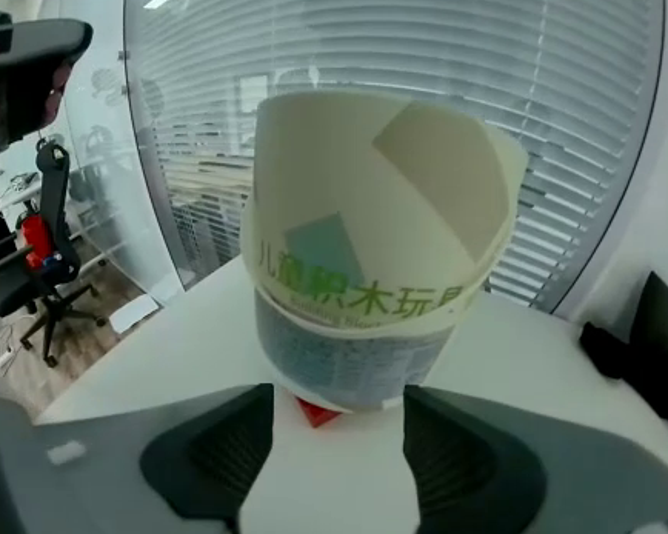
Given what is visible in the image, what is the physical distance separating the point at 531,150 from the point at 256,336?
0.422 metres

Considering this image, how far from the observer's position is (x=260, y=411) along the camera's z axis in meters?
0.081

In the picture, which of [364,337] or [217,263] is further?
[217,263]

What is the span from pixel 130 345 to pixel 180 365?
0.076 metres

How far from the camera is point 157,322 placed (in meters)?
0.235

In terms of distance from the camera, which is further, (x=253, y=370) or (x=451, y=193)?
(x=253, y=370)

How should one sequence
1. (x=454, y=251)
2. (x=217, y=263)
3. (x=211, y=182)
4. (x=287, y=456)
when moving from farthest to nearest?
(x=217, y=263), (x=211, y=182), (x=287, y=456), (x=454, y=251)

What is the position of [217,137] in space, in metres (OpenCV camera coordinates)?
(-0.254, -0.282, 0.443)

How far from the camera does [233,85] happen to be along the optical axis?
36.4cm

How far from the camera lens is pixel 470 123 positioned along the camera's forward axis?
0.070m

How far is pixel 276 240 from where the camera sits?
0.351 ft

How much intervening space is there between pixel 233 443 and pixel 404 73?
405 millimetres

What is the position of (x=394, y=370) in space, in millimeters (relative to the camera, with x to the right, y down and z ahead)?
(35, 60, 125)

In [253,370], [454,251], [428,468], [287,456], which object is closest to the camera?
[428,468]

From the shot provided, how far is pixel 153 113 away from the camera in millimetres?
478

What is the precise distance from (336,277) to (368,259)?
0.64 inches

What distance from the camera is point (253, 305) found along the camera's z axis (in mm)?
272

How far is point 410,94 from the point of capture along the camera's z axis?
27.5 cm

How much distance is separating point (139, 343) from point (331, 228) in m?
0.264

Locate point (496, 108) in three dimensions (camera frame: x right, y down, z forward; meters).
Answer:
(0.214, -0.213, 0.236)

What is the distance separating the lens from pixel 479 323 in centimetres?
26.3

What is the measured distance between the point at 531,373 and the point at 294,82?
52.9 centimetres

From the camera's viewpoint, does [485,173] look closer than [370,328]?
Yes
